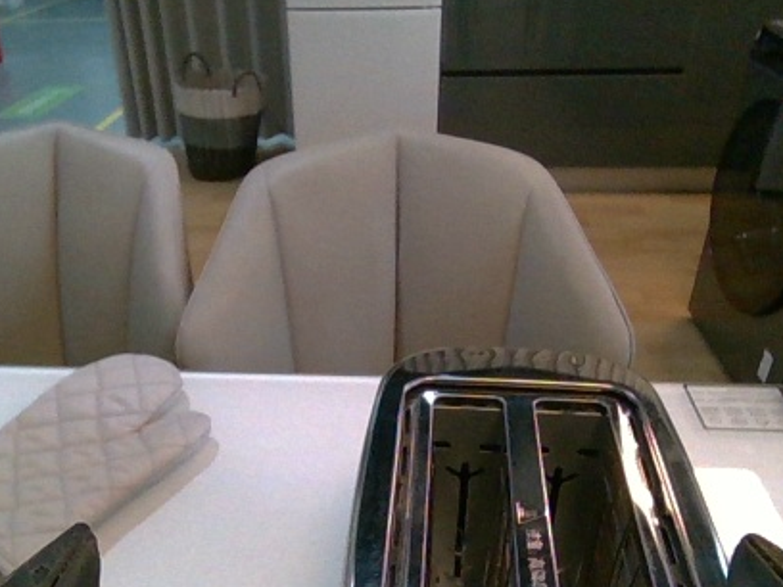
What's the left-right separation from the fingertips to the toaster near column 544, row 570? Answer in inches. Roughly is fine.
Right 3 inches.

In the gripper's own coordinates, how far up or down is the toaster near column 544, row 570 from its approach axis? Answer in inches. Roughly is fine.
Down 6 inches.

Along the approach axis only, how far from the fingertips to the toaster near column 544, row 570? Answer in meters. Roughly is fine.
0.15 meters.

